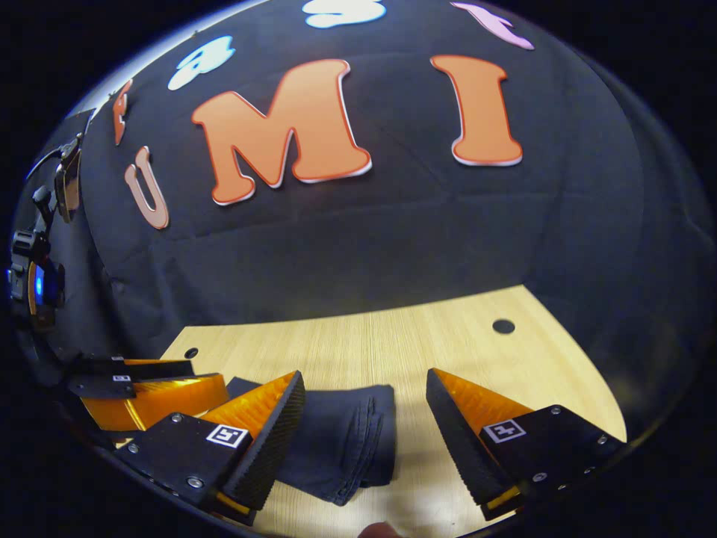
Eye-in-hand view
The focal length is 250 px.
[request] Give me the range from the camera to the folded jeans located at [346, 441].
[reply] 26.8 centimeters
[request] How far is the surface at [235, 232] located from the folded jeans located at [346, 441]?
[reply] 52.6 centimeters
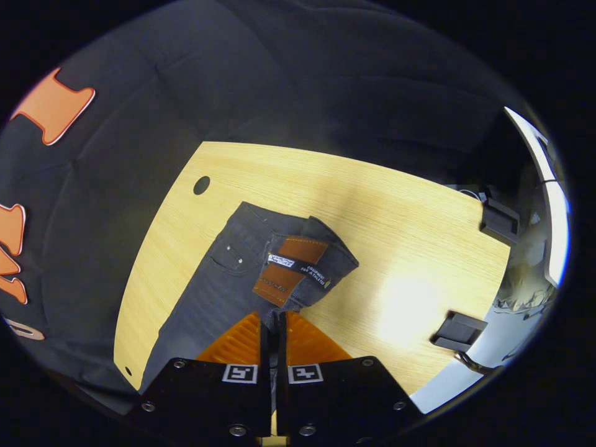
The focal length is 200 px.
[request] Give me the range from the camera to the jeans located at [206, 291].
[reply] 31.5 centimeters
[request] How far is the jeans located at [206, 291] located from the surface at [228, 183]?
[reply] 26.1 centimeters
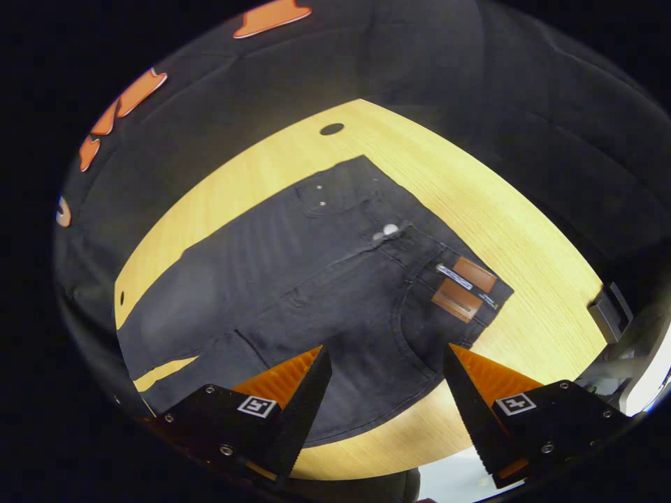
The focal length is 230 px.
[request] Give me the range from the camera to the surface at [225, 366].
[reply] 22.7 centimeters
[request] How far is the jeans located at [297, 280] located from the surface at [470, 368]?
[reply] 20.6 centimeters
